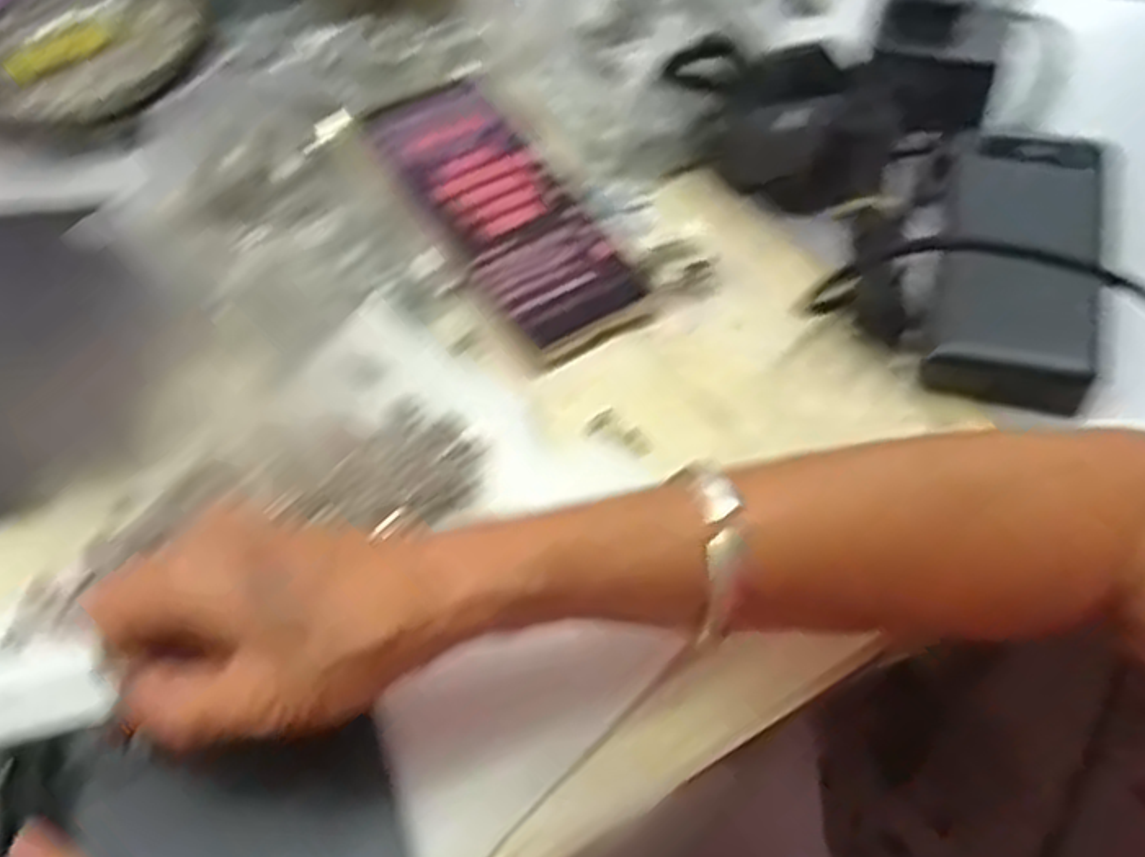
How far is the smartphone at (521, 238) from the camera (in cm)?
52.0
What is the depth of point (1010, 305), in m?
0.479
